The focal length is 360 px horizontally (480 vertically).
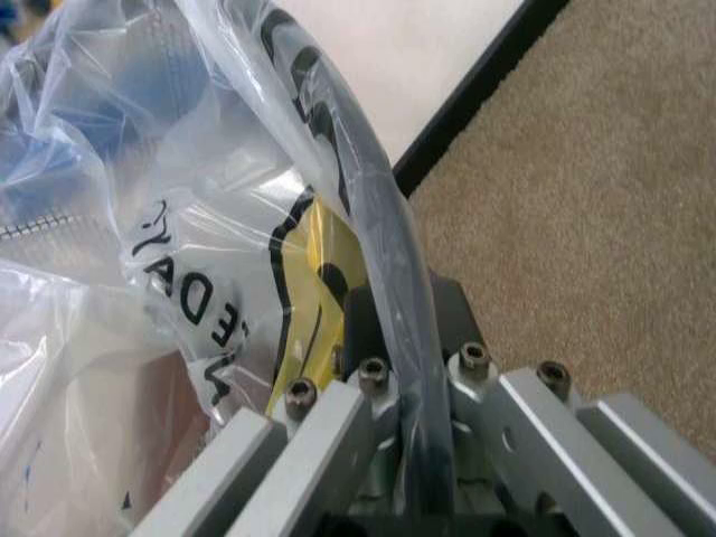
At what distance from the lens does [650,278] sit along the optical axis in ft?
1.101

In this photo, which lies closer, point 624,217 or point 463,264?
point 624,217

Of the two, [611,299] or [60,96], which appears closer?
[60,96]

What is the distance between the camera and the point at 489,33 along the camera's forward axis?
450 millimetres

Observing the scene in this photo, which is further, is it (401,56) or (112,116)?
(401,56)

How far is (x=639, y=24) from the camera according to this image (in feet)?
1.307

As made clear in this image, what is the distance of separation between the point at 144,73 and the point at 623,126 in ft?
1.466

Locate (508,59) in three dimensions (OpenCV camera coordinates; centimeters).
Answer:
(20.2, -21.0, 47.4)

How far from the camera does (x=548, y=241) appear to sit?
40.3cm

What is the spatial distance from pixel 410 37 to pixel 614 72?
23.2 cm

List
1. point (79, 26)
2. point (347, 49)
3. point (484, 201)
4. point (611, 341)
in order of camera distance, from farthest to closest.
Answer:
1. point (484, 201)
2. point (347, 49)
3. point (611, 341)
4. point (79, 26)

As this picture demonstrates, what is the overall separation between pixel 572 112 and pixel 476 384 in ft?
1.424

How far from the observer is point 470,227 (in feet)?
1.530

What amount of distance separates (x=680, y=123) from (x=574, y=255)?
134 mm

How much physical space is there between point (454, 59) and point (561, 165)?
160 millimetres

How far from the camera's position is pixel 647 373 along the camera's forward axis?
1.047ft

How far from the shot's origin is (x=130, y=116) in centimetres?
14.4

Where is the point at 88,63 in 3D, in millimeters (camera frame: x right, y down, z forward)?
(-100, -59, 135)

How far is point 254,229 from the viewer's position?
149 mm

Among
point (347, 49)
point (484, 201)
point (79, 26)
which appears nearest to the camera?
point (79, 26)

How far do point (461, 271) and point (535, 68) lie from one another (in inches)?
8.63

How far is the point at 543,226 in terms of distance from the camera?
1.346 feet

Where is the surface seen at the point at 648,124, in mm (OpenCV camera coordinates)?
(303, -114, 370)
